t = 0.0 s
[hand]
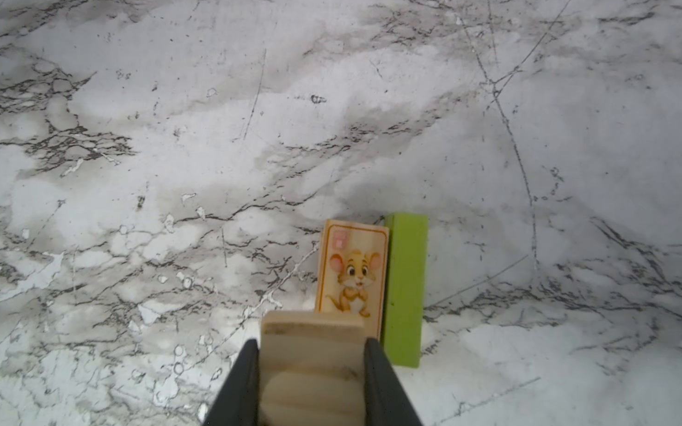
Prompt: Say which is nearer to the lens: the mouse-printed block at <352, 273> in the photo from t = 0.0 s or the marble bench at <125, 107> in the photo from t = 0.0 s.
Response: the mouse-printed block

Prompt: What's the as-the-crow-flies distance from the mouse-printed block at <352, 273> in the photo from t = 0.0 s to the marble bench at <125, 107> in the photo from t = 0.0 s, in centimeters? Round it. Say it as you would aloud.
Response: sixteen centimetres

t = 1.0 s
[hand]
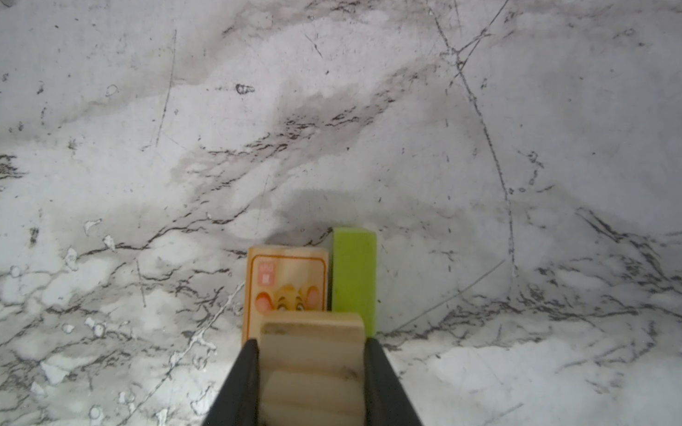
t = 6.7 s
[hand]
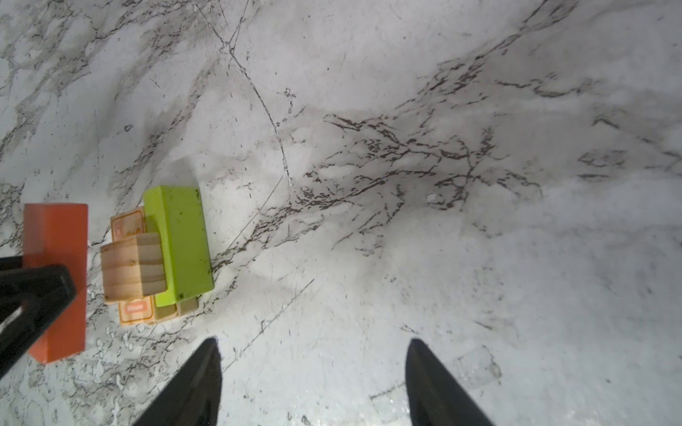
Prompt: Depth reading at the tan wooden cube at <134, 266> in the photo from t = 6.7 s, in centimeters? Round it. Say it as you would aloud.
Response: fifteen centimetres

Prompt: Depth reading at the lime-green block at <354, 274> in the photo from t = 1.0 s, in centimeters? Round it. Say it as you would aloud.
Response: eleven centimetres

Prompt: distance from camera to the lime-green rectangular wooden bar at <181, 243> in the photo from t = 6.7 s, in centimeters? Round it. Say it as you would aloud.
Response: seventeen centimetres

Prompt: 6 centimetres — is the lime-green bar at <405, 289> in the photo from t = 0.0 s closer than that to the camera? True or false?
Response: false

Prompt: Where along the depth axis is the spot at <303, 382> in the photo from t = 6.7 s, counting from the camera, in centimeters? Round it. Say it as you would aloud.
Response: seventeen centimetres

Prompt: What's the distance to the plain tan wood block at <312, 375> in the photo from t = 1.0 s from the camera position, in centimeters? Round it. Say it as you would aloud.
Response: nine centimetres

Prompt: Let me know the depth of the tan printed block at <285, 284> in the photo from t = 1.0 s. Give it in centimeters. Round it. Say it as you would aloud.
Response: eleven centimetres

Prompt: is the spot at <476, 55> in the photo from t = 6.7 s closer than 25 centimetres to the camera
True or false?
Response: true

